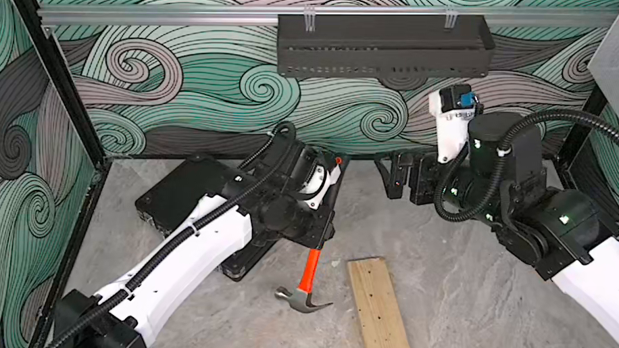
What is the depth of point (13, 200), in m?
0.932
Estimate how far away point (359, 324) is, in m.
0.915
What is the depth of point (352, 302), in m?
0.952
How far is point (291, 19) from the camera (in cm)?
95.3
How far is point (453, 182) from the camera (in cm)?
57.5
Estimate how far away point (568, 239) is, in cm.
46.0
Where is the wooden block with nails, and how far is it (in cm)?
(384, 335), 89.1 cm
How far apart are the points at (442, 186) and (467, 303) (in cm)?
48.8
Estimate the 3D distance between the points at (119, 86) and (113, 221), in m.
0.308
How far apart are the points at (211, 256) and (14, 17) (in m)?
0.727
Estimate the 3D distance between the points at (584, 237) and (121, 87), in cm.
99.4
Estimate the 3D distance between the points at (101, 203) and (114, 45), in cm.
35.8
